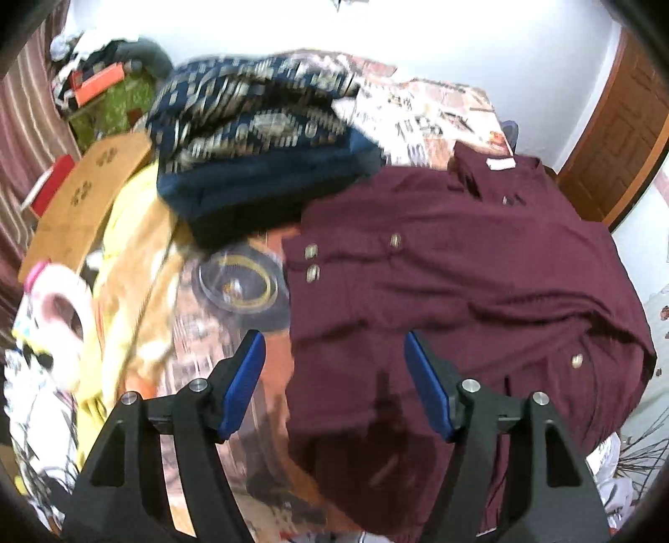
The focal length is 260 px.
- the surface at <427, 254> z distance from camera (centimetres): 22.5
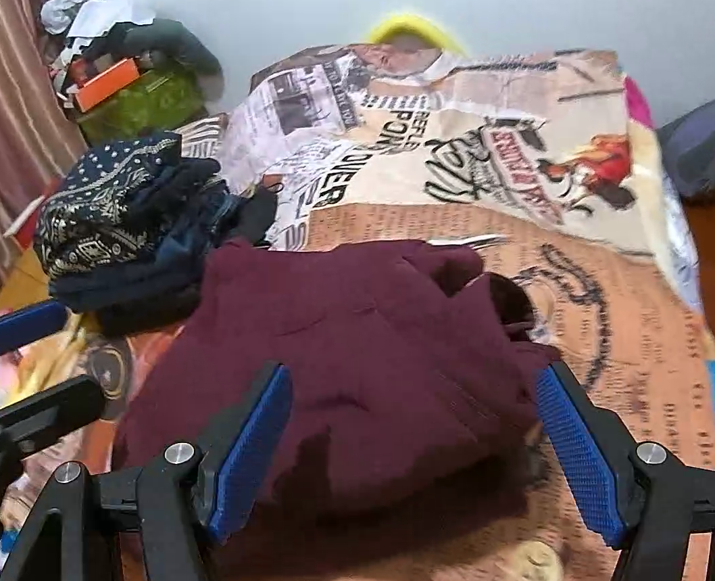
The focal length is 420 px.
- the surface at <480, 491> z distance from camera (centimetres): 21.0
